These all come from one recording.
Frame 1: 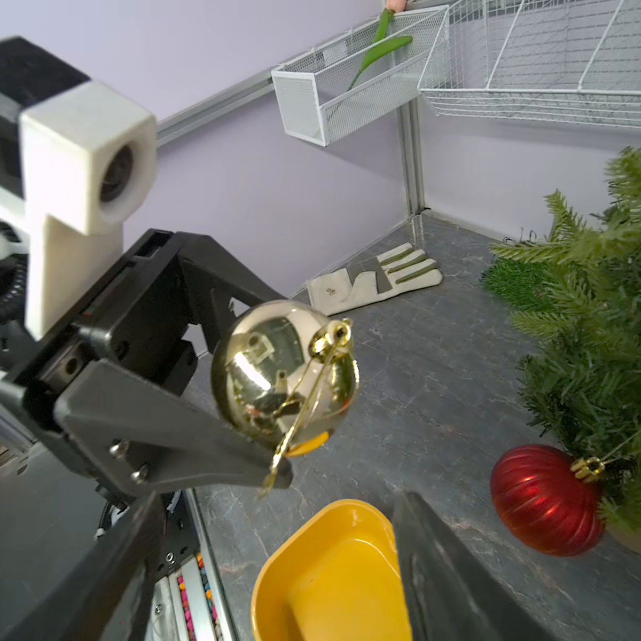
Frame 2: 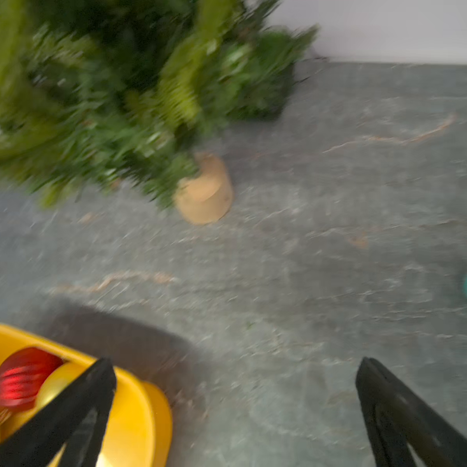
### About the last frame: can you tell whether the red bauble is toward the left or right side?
left

